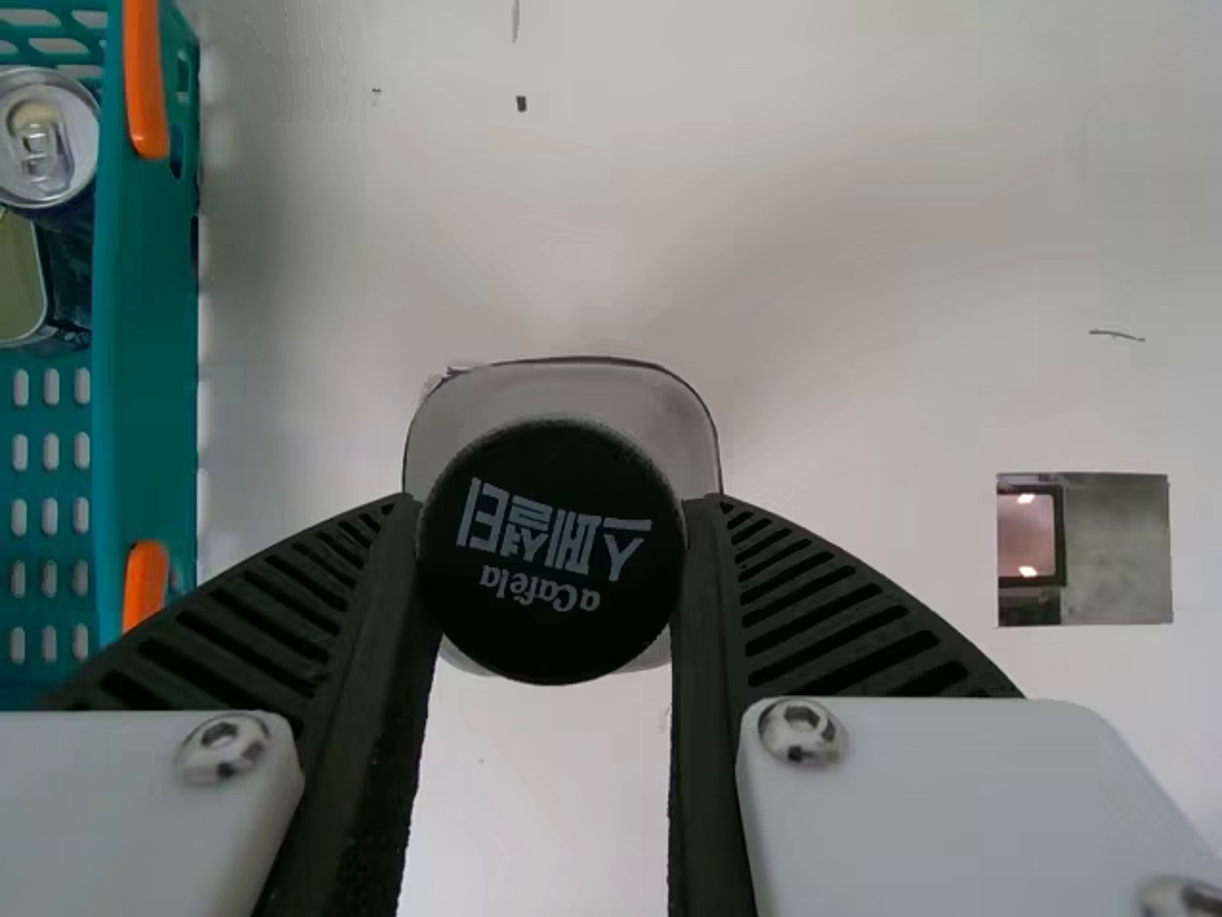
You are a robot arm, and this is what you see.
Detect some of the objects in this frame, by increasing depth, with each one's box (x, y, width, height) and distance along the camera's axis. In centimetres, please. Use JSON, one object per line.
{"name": "teal plastic basket", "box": [0, 0, 199, 709], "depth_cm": 22.1}
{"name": "soda can", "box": [0, 67, 99, 285], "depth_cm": 28.2}

